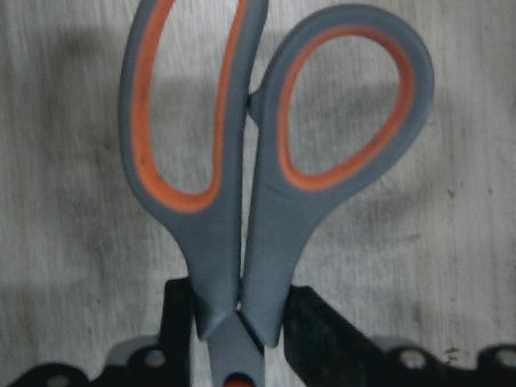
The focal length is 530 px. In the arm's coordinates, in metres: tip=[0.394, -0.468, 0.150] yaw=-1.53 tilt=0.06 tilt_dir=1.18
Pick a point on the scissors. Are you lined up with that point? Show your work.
Scissors: at (238, 312)
Where the gripper would land: (242, 310)
Error right in the image: about -0.002 m
Error up in the image: about 0.004 m
Image right, in the arm's axes = (cos(yaw), sin(yaw)) = (cos(-1.53), sin(-1.53)) = (0.041, -0.999)
Image up, in the arm's axes = (-sin(yaw), cos(yaw)) = (0.999, 0.041)
Move = error right * image right + error up * image up = -0.002 * (0.041, -0.999) + 0.004 * (0.999, 0.041) = (0.004, 0.002) m
New position = tip + move = (0.394, -0.468) + (0.004, 0.002) = (0.398, -0.466) m
Distance to move = sqrt(0.004^2 + 0.002^2) = 0.004 m
Lined up (within 0.02 m)? 0.004 < 0.02, so yes
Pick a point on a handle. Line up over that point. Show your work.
Handle: at (204, 220)
Where the gripper would land: (242, 310)
Error right in the image: about -0.010 m
Error up in the image: about 0.032 m
Image right, in the arm's axes = (cos(yaw), sin(yaw)) = (cos(-1.53), sin(-1.53)) = (0.041, -0.999)
Image up, in the arm's axes = (-sin(yaw), cos(yaw)) = (0.999, 0.041)
Move = error right * image right + error up * image up = -0.010 * (0.041, -0.999) + 0.032 * (0.999, 0.041) = (0.032, 0.011) m
New position = tip + move = (0.394, -0.468) + (0.032, 0.011) = (0.426, -0.457) m
Distance to move = sqrt(0.032^2 + 0.011^2) = 0.034 m
Lined up before moving (within 0.02 m)? 0.034 >= 0.02, so no
